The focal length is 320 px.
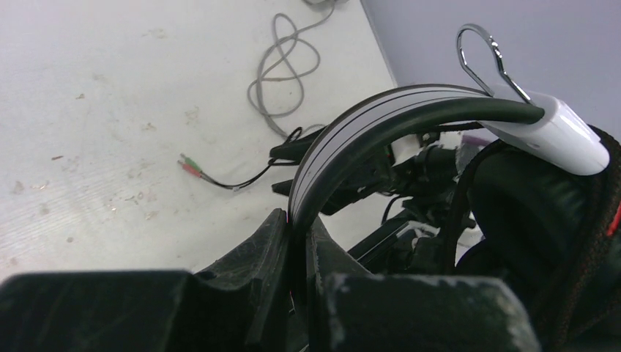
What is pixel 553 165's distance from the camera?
12.9 centimetres

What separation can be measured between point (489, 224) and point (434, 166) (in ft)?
0.655

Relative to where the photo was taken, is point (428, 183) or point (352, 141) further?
point (428, 183)

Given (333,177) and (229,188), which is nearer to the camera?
(333,177)

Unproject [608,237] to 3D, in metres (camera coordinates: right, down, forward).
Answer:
(0.110, 0.021, 0.114)

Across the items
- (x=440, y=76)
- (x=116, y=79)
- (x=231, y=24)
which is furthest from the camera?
(x=440, y=76)

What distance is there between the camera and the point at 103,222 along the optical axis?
0.435m

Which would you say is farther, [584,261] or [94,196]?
[94,196]

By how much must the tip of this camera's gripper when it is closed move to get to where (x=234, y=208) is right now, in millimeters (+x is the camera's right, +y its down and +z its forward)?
(-120, 32, 388)

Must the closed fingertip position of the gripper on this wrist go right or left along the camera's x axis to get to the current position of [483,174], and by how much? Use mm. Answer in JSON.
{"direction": "right", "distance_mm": 93}

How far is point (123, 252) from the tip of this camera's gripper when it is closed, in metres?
0.398

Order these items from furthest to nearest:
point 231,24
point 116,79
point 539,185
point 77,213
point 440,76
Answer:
point 440,76
point 231,24
point 116,79
point 77,213
point 539,185

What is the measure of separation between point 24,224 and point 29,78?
192mm

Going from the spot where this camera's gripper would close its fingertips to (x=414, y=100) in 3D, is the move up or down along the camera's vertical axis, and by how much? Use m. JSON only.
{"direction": "up", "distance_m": 0.045}

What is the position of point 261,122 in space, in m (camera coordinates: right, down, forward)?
(-0.088, -0.106, 0.589)

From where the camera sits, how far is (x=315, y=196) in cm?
10.9

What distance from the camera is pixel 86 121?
1.451 ft

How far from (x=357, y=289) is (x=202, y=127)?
53.8 cm

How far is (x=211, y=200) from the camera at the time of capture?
519mm

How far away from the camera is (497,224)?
0.533 ft

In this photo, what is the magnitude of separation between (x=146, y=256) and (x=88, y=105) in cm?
23.0

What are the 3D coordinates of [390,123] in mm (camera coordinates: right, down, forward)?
(27, -18, 103)

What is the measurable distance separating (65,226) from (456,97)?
488 mm

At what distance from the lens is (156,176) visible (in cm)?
48.1

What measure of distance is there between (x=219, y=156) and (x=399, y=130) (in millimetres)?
471

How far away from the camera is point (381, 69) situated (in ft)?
2.593

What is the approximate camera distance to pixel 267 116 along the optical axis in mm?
596
